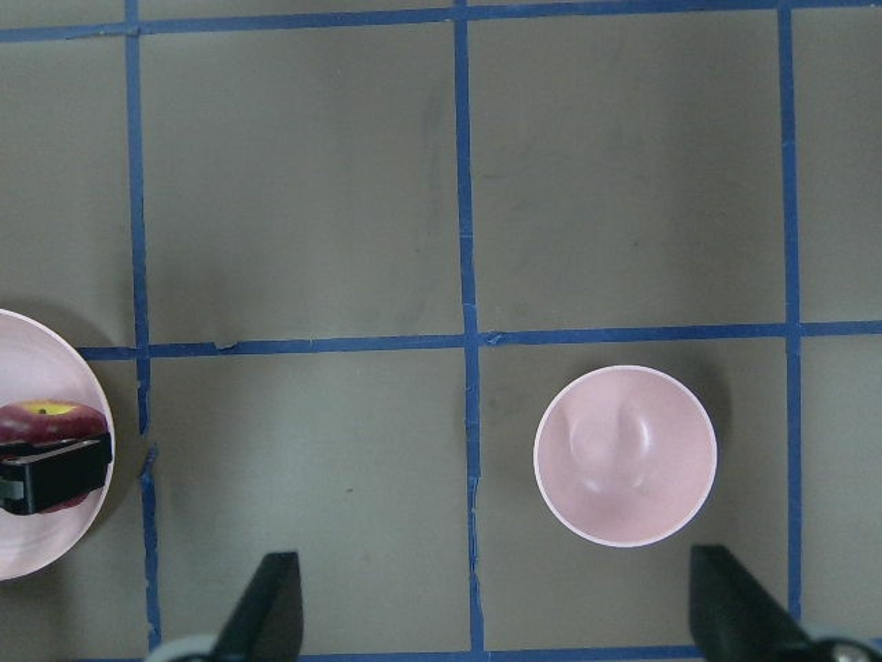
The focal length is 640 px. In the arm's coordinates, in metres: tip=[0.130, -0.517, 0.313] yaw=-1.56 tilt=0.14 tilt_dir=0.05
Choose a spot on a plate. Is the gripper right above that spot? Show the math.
Plate: pixel (42, 366)
Going straight down, the gripper lands at: (466, 426)
Error right in the image ≈ -0.309 m
Error up in the image ≈ 0.049 m
Image right, in the arm's axes = (cos(yaw), sin(yaw)) = (cos(-1.56), sin(-1.56)) = (0.011, -1.000)
Image up, in the arm's axes = (-sin(yaw), cos(yaw)) = (1.000, 0.011)
Move = error right × image right + error up × image up = -0.309 × (0.011, -1.000) + 0.049 × (1.000, 0.011) = (0.046, 0.310) m
New position = tip + move = (0.130, -0.517) + (0.046, 0.310) = (0.176, -0.207) m
Length of the move = √(0.046² + 0.310²) = 0.313 m
Lined up (within 0.02 m)? 0.313 ≥ 0.02, so no
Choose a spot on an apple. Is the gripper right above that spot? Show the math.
Apple: pixel (35, 421)
Going straight down, the gripper lands at: (466, 426)
Error right in the image ≈ -0.276 m
Error up in the image ≈ 0.015 m
Image right, in the arm's axes = (cos(yaw), sin(yaw)) = (cos(-1.56), sin(-1.56)) = (0.011, -1.000)
Image up, in the arm's axes = (-sin(yaw), cos(yaw)) = (1.000, 0.011)
Move = error right × image right + error up × image up = -0.276 × (0.011, -1.000) + 0.015 × (1.000, 0.011) = (0.012, 0.276) m
New position = tip + move = (0.130, -0.517) + (0.012, 0.276) = (0.142, -0.241) m
Length of the move = √(0.012² + 0.276²) = 0.276 m
Lined up (within 0.02 m)? 0.276 ≥ 0.02, so no
